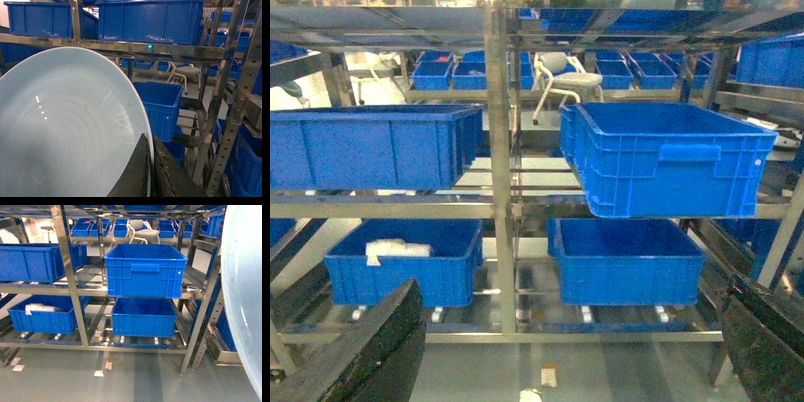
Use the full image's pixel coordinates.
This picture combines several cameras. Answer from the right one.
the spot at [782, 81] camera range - 1146 millimeters.
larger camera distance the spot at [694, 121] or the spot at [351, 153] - The spot at [694, 121].
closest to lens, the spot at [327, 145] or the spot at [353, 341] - The spot at [353, 341].
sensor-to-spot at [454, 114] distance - 798 millimeters.
